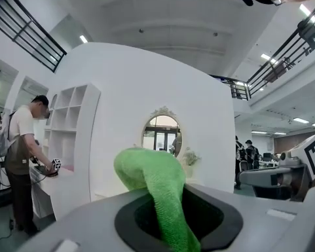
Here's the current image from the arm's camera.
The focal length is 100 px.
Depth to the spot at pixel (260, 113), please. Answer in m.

2.39

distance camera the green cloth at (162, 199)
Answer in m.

0.07

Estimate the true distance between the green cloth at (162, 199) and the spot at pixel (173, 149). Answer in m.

1.07

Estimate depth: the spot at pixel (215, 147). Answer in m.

1.02

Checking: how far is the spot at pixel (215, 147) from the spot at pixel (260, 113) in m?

3.33

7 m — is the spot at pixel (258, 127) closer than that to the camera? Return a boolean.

True

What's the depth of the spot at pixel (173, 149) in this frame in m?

1.10

